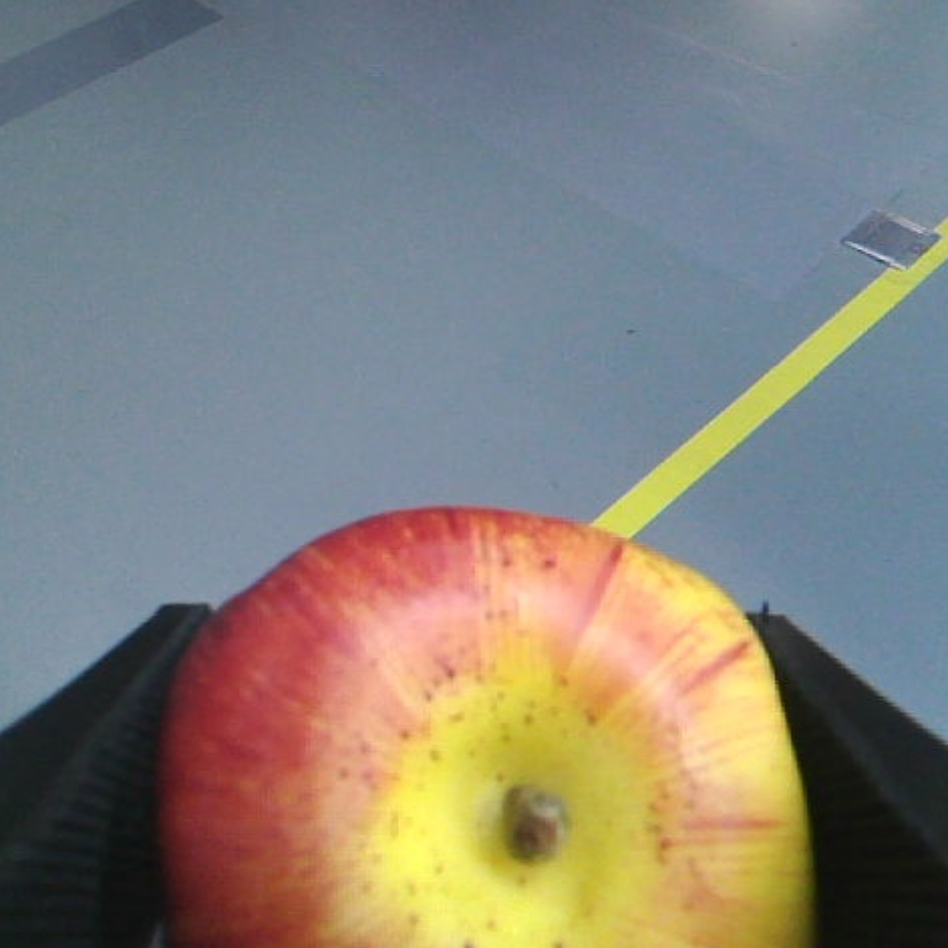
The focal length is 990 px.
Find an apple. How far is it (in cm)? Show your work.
Pixel: (474, 727)
Endpoints: (164, 727), (785, 727)
Size in the image = 785 - 164 = 621 px
True size ≈ 6.2 cm
Distance from the camera = focal length · true size / size in the image = 990 · 6.2 / 621 = 9.9 cm
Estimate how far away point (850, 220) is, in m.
1.690
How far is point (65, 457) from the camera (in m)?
1.493
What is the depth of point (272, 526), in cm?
138.2
